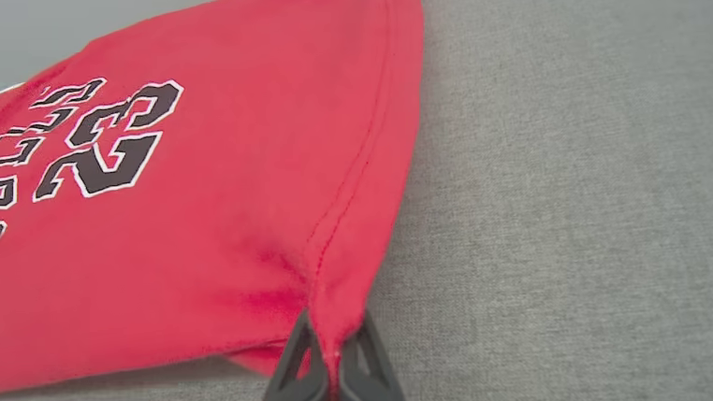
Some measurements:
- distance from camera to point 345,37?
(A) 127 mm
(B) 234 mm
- B
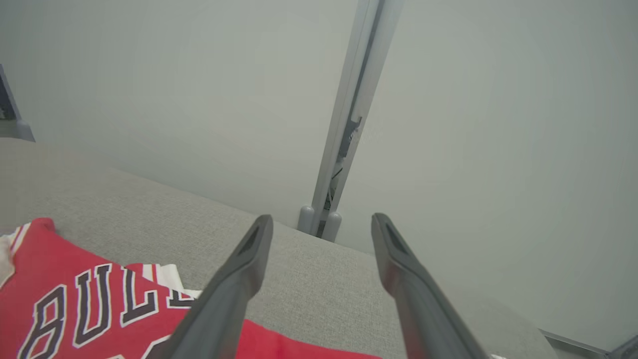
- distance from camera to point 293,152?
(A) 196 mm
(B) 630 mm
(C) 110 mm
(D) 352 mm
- B
